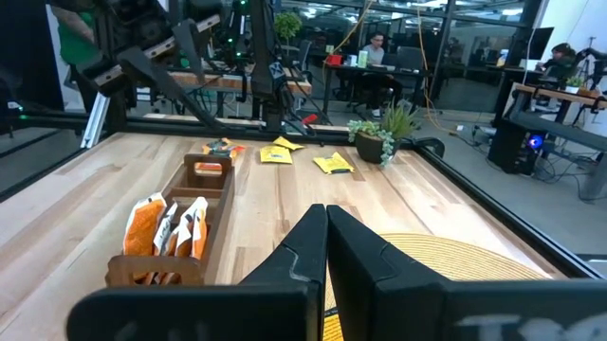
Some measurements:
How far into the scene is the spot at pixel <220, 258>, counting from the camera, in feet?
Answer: 1.2 feet
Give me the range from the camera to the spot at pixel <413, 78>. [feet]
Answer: 15.0 feet
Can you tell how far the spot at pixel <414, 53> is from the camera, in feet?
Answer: 13.9 feet
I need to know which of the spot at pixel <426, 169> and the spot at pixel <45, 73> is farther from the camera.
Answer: the spot at pixel <45, 73>
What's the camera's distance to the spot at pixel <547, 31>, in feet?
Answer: 11.3 feet
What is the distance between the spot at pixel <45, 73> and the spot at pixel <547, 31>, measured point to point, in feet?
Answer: 17.1 feet
